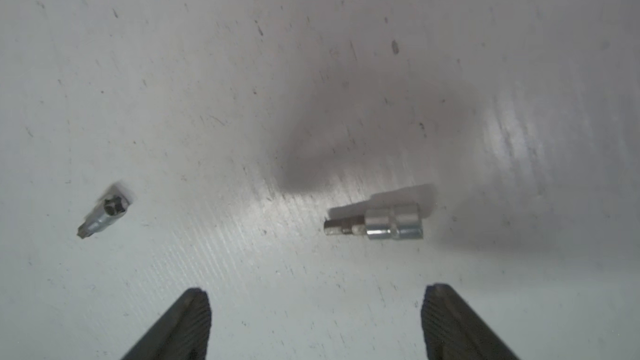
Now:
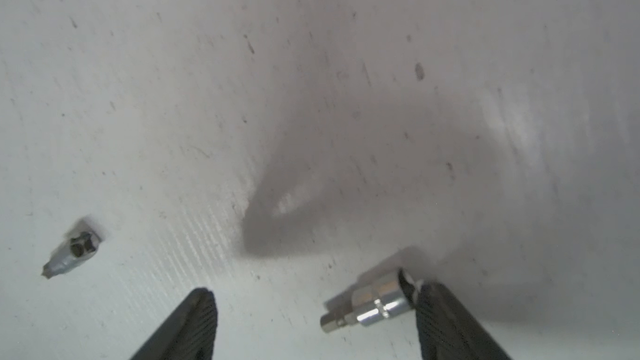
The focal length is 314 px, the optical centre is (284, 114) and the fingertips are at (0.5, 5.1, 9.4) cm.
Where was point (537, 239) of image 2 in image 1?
[496, 186]
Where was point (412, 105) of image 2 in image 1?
[390, 75]
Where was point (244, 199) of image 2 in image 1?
[253, 162]
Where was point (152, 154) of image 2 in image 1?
[176, 125]
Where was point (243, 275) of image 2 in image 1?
[252, 230]
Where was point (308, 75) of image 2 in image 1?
[306, 52]
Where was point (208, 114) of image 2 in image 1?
[224, 88]
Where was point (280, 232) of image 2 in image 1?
[284, 188]
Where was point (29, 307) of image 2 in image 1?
[62, 270]
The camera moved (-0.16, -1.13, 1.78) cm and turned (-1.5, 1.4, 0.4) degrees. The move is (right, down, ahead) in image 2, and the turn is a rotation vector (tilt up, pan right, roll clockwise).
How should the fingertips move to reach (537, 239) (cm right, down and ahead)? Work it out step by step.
Match in image 1: (496, 186)
Lens distortion: small
Without the rotation = (496, 186) rotated by (1.5, -1.4, -0.4) degrees = (484, 175)
Shift in y = 175 - 239 = -64 px
Pixels from centre = 175 - 114 = 61 px
Depth = (focal length * move down - pixels from centre * move ahead) / shift = (314 * (-1.13) - 61 * 1.78) / (-64) = (-354.82 - 108.58) / (-64) = -463.4 / (-64) = 7.2 cm
Right of the camera ~ 5.8 cm
Down from the camera ~ 2.7 cm
Offset = (right, down, depth) - fingertips = (5.8, 2.7, 7.2) - (0.5, 5.1, 9.4) = (5.3, -2.4, -2.2) cm
Between the fingers? no
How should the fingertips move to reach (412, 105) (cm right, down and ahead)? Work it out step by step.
Match in image 1: (390, 75)
Lens distortion: small
Without the rotation = (390, 75) rotated by (1.5, -1.4, -0.4) degrees = (382, 66)
Shift in y = 66 - 105 = -39 px
Pixels from centre = 66 - 114 = -48 px
Depth = (focal length * move down - pixels from centre * move ahead) / shift = (314 * (-1.13) - (-48) * 1.78) / (-39) = (-354.82 - (-85.44)) / (-39) = -269.38 / (-39) = 6.9 cm
Right of the camera = (x - centre x) * depth / focal length = (412 - 284) * 6.9 / 314 = 2.8 cm
Down from the camera = (y - centre y) * depth / focal length = (105 - 114) * 6.9 / 314 = -0.2 cm
Offset = (right, down, depth) - fingertips = (2.8, -0.2, 6.9) - (0.5, 5.1, 9.4) = (2.3, -5.3, -2.5) cm
Between the fingers? no
